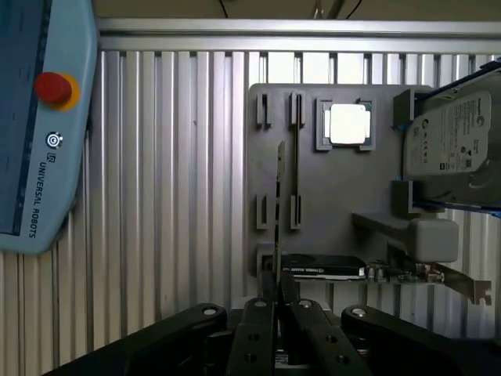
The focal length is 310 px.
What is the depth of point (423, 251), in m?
0.208
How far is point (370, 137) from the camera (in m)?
0.332
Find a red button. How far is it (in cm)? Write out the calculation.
Position in the image: (52, 88)
Opposite edges: (53, 73), (53, 103)
Span in pixels = 103 - 73 = 30 px
Physical span ≈ 2.8 cm
Distance from the camera = focal length * physical span / span in pixels = 310 * 2.8 / 30 = 28.9 cm
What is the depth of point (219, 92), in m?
0.350
